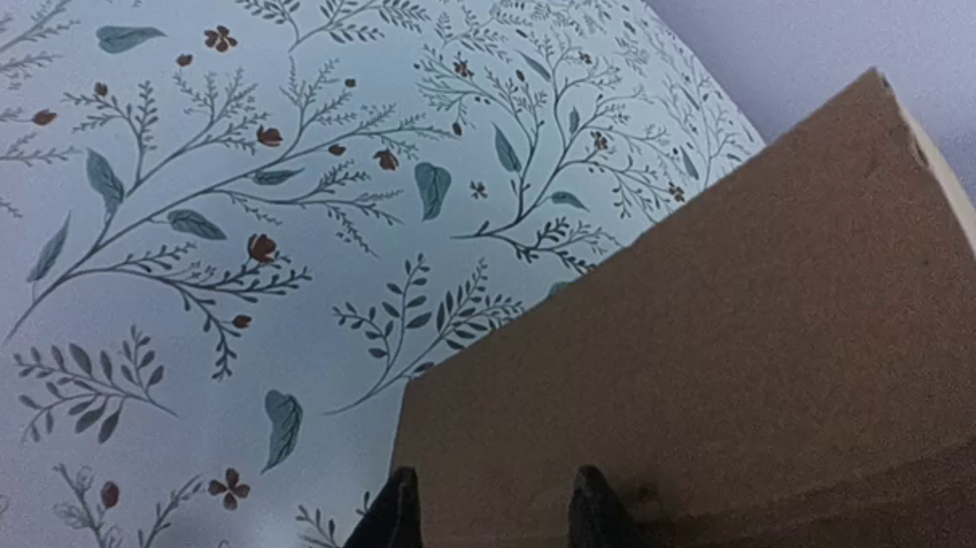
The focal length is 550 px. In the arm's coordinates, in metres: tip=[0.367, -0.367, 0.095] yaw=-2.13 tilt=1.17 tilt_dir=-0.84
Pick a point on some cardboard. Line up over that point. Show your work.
Cardboard: at (781, 374)
Going straight down, the gripper lands at: (338, 518)
Error right in the picture ≈ 0.014 m
Error up in the picture ≈ 0.008 m
Picture right, in the arm's axes = (cos(yaw), sin(yaw)) = (cos(-2.13), sin(-2.13)) = (-0.531, -0.848)
Picture up, in the arm's axes = (-sin(yaw), cos(yaw)) = (0.848, -0.531)
Move = error right × picture right + error up × picture up = 0.014 × (-0.531, -0.848) + 0.008 × (0.848, -0.531) = (-0.001, -0.016) m
New position = tip + move = (0.367, -0.367) + (-0.001, -0.016) = (0.366, -0.383) m
Distance to move = √((-0.001)² + (-0.016)²) = 0.016 m
Already lined up (within 0.02 m)? 0.016 < 0.02, so yes
